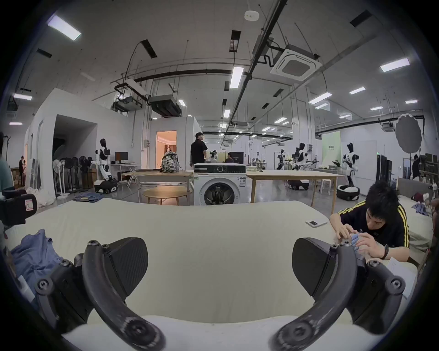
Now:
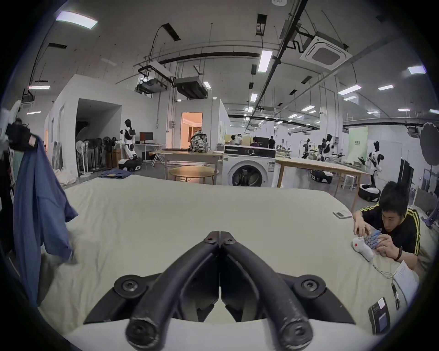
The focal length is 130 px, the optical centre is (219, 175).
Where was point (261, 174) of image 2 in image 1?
[233, 190]
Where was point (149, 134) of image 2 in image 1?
[125, 154]
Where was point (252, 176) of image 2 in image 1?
[225, 192]
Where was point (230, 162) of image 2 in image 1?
[201, 180]
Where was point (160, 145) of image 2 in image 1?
[136, 165]
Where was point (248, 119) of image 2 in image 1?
[223, 135]
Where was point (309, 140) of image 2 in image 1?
[282, 150]
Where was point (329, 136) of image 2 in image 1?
[302, 144]
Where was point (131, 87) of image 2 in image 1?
[107, 105]
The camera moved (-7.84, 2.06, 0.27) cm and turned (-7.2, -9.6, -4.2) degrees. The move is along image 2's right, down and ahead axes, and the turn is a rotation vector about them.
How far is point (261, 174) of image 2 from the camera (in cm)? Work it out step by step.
Match in image 1: (233, 190)
Lens distortion: small
Without the rotation = (233, 190) rotated by (7.2, 9.6, 4.2) degrees = (255, 176)
Disparity in x = 255 - 261 = -6 px, too small to triangulate
Depth ≈ 142.3 cm
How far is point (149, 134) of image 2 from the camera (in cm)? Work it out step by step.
Match in image 1: (125, 154)
Lens distortion: too large to triangulate
Depth ≈ 501.9 cm
